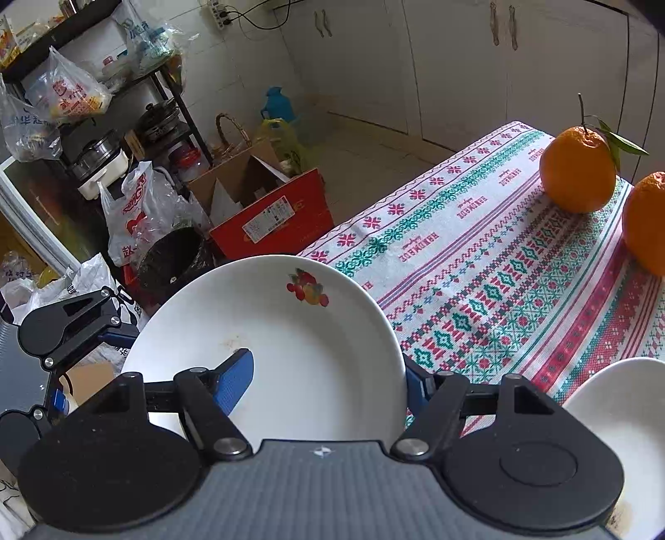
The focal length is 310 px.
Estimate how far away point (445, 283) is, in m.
0.213
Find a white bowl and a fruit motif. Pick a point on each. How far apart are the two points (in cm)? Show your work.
White bowl: at (328, 368), depth ≈ 15.5 cm
Fruit motif: at (303, 283), depth ≈ 16.9 cm
Offset in the image plane ≈ 4.5 cm
Depth offset = 16.9 - 15.5 = 1.4 cm
Total distance = sqrt(offset in the image plane^2 + depth offset^2) = sqrt(4.5^2 + 1.4^2) = 4.7 cm
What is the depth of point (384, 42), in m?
0.900
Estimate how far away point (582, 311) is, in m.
0.166
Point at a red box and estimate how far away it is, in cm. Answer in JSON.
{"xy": [241, 175], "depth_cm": 94.3}
